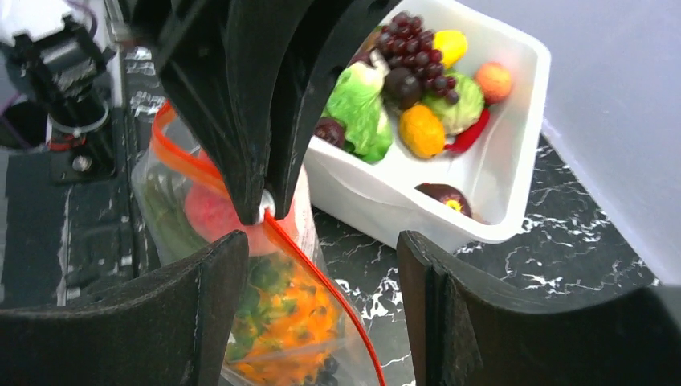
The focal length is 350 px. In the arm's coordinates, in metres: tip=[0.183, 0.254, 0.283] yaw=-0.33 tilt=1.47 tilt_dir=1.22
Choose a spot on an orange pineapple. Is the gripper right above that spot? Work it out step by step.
Orange pineapple: pixel (298, 322)
Spot straight below the gripper: (297, 302)
Offset right in the image ≈ 0.003 m
Offset up in the image ≈ -0.009 m
Image right, in the arm's axes = (cos(yaw), sin(yaw)) = (cos(-0.33), sin(-0.33)) = (0.946, -0.324)
Image up, in the arm's axes = (-sin(yaw), cos(yaw)) = (0.324, 0.946)
Move = offset right × image right + offset up × image up = 0.003 × (0.946, -0.324) + (-0.009) × (0.324, 0.946) = (0.000, -0.009) m
New position = tip + move = (0.183, 0.254) + (0.000, -0.009) = (0.183, 0.245) m
Distance to move = √(0.000² + (-0.009)²) = 0.009 m
Lined up (within 0.02 m)? 0.009 < 0.02, so yes
